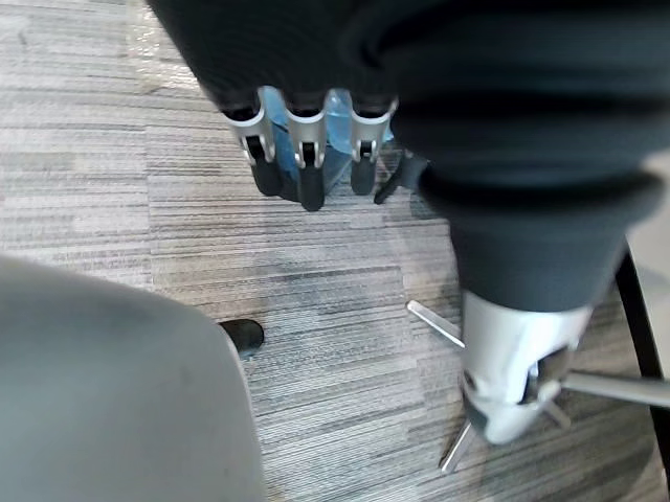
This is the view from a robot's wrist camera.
Point (105, 448) appears at a camera distance of 3 inches.
The grey striped carpet near (209, 273) appears at a camera distance of 22 inches.
Point (370, 168) appears at a camera distance of 7 inches.
Point (330, 299) appears at a camera distance of 24 inches.
